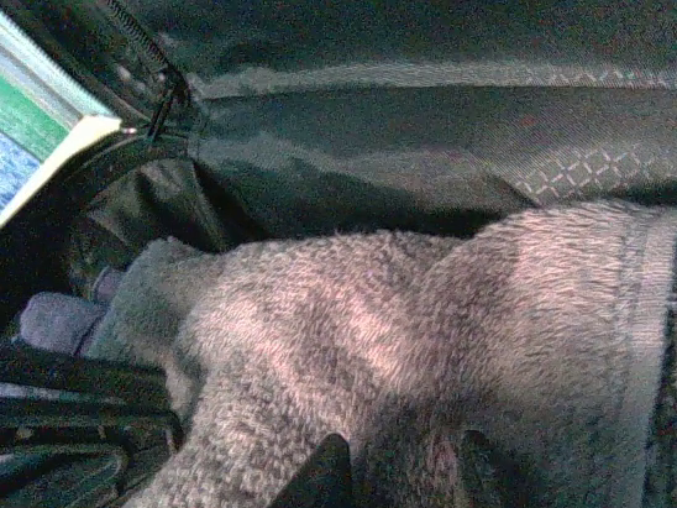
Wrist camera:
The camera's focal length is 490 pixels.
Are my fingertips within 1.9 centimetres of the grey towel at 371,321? No.
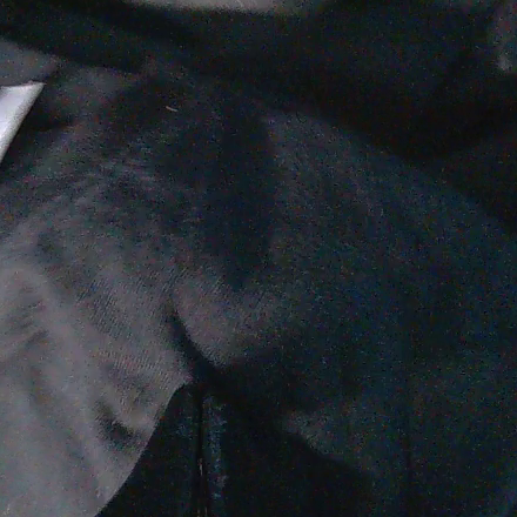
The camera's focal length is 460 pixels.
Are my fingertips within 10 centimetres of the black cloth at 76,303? Yes.
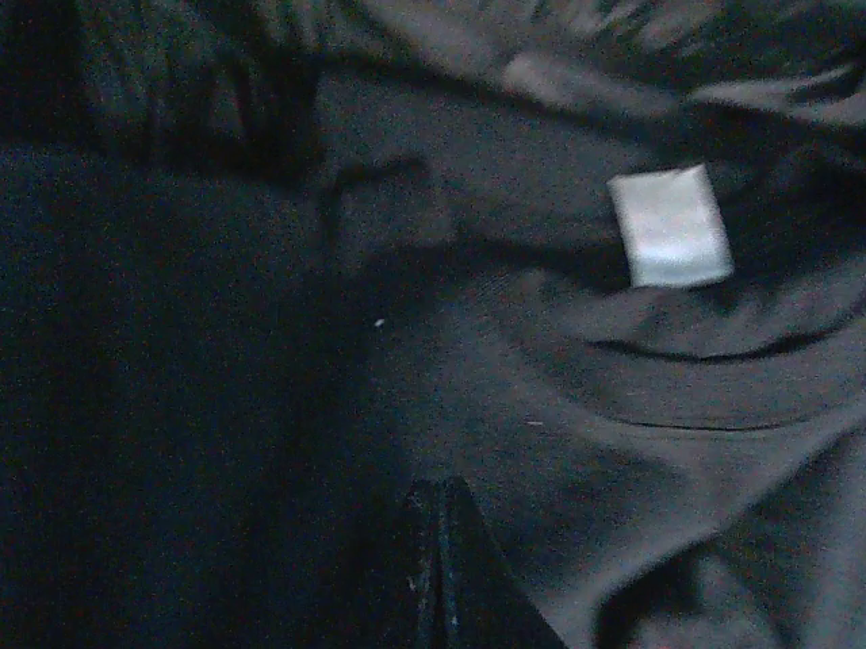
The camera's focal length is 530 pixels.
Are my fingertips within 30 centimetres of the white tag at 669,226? Yes.
